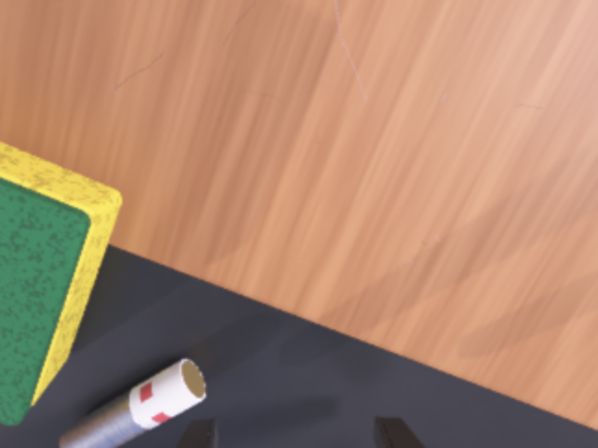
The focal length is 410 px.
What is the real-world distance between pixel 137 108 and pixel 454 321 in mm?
121

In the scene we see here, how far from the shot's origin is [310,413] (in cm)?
14.8

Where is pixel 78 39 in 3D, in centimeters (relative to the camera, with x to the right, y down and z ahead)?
(-5.9, -4.9, 10.7)

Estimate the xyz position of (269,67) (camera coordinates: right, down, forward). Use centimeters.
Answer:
(-0.9, -4.3, 11.5)

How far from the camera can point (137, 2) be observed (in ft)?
0.350

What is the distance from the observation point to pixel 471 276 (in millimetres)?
139

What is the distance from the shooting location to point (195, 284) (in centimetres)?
12.9

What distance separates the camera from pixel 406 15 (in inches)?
4.52

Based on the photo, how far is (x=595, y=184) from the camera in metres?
0.134

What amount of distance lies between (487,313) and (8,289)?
0.142 meters

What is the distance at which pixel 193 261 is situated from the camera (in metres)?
0.128

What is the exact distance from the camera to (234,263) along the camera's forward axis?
5.10 inches
